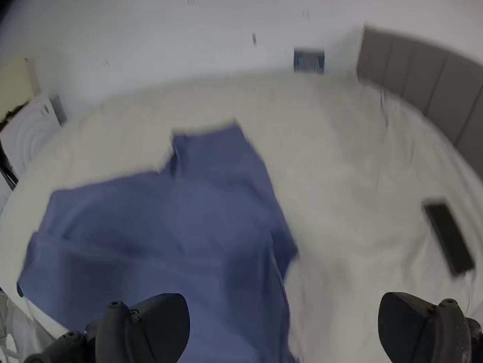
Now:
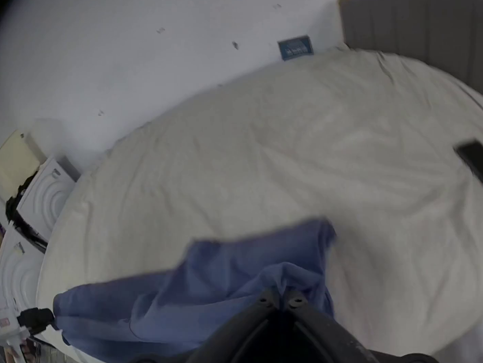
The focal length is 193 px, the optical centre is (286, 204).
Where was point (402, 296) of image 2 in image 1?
[345, 322]
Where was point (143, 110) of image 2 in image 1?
[144, 71]
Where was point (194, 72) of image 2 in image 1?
[206, 51]
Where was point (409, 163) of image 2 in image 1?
[380, 206]
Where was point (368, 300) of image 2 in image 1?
[315, 319]
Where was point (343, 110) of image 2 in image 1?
[334, 139]
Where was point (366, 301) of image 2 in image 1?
[313, 319]
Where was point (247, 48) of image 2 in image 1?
[263, 46]
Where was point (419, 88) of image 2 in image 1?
[410, 138]
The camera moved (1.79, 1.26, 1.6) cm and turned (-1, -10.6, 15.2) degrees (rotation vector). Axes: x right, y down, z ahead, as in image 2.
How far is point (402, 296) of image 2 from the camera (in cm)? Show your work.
Same point in image 1: (345, 322)
Lens distortion: too large to triangulate
Estimated depth ≈ 15.9 cm
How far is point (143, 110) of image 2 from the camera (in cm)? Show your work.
Same point in image 1: (144, 71)
Lens distortion: too large to triangulate
Estimated depth ≈ 88.2 cm
